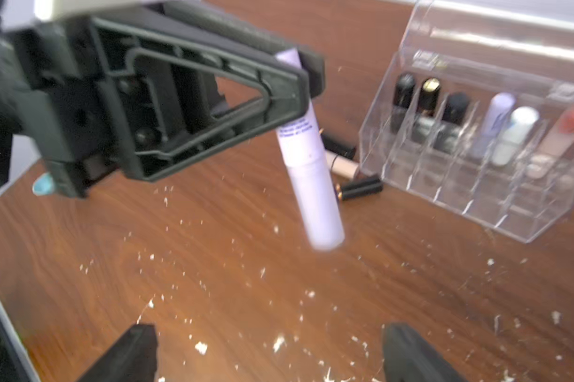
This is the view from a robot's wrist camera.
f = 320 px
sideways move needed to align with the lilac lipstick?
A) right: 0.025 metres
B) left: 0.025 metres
A) right: 0.025 metres
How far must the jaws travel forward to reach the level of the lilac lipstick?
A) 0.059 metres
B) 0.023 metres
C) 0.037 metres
A) 0.059 metres
